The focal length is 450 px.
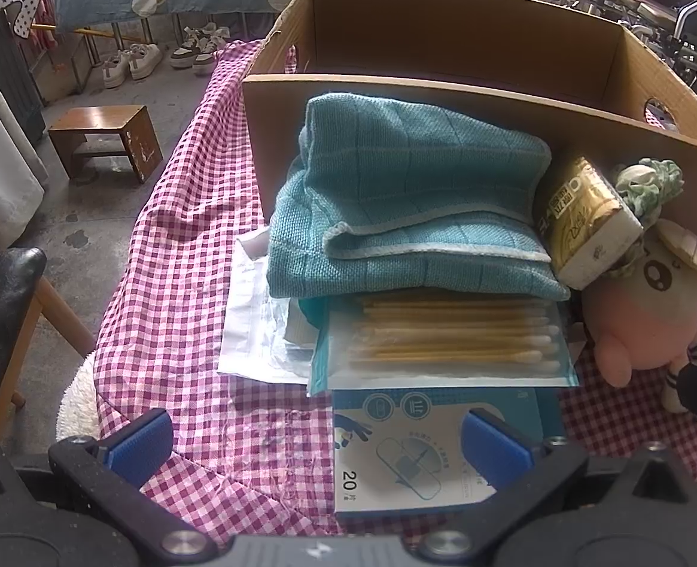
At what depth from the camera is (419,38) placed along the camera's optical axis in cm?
45.3

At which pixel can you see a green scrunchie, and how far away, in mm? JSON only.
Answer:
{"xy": [651, 187], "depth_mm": 189}

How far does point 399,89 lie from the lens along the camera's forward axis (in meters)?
0.23

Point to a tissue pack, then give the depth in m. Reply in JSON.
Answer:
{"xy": [582, 223], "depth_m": 0.187}

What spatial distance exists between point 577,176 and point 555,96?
34.9 centimetres

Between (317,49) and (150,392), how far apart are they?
0.42 m

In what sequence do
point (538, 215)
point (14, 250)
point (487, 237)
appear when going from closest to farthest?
point (487, 237) < point (538, 215) < point (14, 250)

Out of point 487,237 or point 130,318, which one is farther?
point 130,318

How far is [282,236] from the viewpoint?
0.19 metres

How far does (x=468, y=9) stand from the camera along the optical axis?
41.9 cm

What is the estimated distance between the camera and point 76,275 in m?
0.91

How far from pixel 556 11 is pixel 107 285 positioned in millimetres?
970

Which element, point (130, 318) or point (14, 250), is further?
point (14, 250)

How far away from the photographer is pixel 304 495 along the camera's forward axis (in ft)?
0.69

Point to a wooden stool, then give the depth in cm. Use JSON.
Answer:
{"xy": [104, 139], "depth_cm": 104.9}

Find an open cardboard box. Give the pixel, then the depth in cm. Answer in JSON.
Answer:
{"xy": [463, 49], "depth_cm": 45.6}

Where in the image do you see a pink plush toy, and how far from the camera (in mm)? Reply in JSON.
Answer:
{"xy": [655, 308], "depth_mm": 199}

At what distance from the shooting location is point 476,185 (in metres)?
0.22

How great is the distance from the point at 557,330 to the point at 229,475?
0.590 feet

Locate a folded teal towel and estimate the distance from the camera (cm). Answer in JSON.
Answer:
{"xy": [408, 212], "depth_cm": 20.6}

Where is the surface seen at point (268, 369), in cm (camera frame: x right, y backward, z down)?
(-4.5, -24.7, 4.8)

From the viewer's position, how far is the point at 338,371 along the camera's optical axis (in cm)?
17.1

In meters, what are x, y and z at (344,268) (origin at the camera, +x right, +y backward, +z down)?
(-0.002, -0.184, -0.006)
